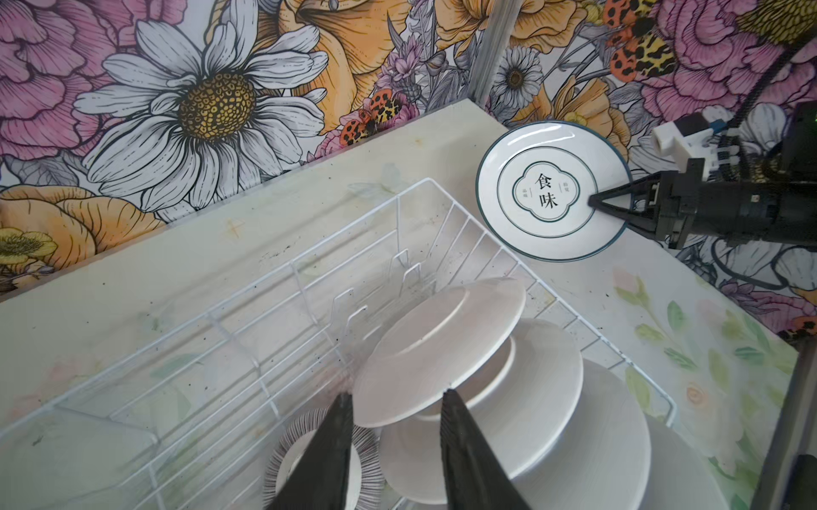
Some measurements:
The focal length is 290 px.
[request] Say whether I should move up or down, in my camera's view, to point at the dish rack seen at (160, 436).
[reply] Down
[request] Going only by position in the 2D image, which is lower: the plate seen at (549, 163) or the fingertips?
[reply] The fingertips
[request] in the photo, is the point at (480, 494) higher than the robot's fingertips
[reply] No
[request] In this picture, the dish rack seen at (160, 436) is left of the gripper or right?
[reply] Left
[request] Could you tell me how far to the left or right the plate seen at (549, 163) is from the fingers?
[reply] Right: 9 in
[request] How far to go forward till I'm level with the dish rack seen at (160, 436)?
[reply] 5 in
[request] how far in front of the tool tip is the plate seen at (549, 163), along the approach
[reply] 14 in
